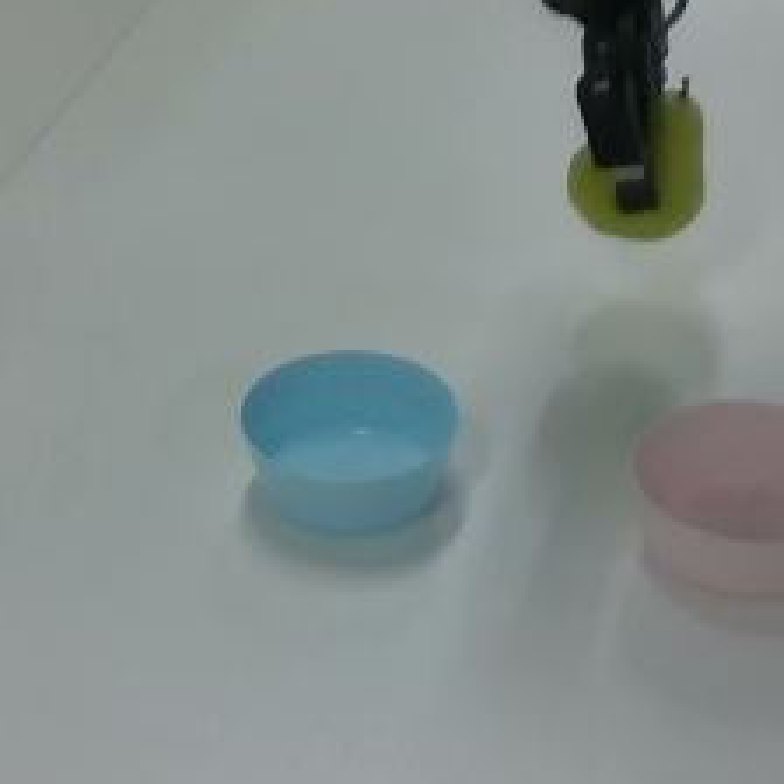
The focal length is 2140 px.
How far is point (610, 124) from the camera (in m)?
1.133
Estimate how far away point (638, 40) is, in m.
1.148
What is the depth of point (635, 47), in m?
1.145
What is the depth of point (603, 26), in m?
1.127
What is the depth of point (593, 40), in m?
1.134
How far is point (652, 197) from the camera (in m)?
1.189
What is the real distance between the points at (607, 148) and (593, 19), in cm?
7.2
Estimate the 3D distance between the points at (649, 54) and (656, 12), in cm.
3.1
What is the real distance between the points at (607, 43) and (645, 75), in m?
0.033
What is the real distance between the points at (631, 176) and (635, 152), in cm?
3.6
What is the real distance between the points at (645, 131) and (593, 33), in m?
0.066
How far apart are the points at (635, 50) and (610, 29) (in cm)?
2.5
